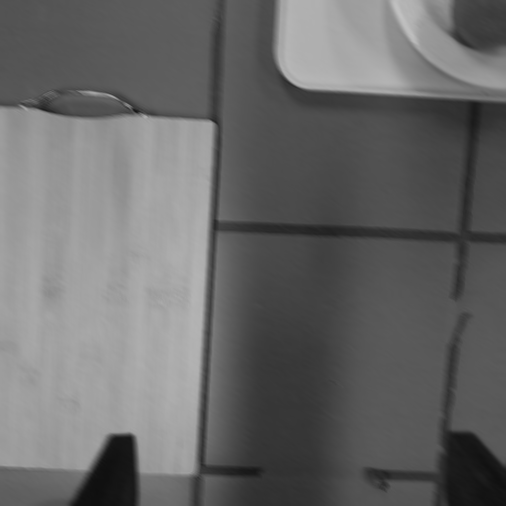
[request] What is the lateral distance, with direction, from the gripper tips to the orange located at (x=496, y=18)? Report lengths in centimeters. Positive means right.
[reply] +19.0
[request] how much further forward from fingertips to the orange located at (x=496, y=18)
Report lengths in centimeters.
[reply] 28.4
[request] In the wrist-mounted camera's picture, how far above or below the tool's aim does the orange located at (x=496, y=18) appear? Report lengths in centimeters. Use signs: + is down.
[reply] -23.0
